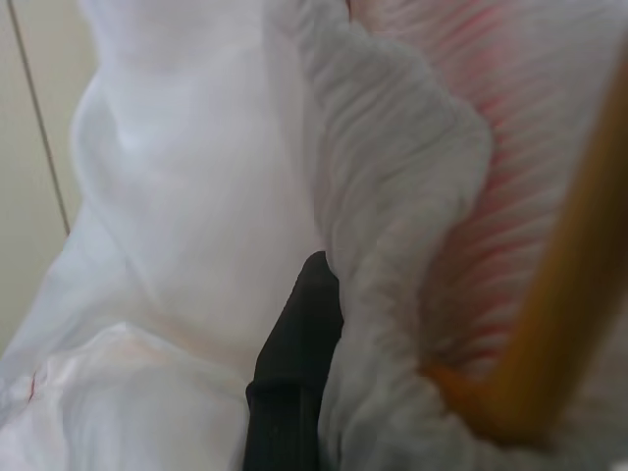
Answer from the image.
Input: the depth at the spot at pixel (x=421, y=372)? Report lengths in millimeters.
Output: 85 millimeters
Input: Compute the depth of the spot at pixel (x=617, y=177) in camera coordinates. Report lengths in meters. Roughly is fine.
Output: 0.08 meters
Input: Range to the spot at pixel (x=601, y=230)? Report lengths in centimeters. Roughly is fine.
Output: 9 centimeters
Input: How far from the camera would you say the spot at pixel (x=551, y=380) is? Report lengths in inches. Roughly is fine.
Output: 3 inches
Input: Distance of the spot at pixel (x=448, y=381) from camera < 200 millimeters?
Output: Yes
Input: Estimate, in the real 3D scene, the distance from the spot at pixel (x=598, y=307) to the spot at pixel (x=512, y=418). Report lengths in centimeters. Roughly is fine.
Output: 3 centimeters
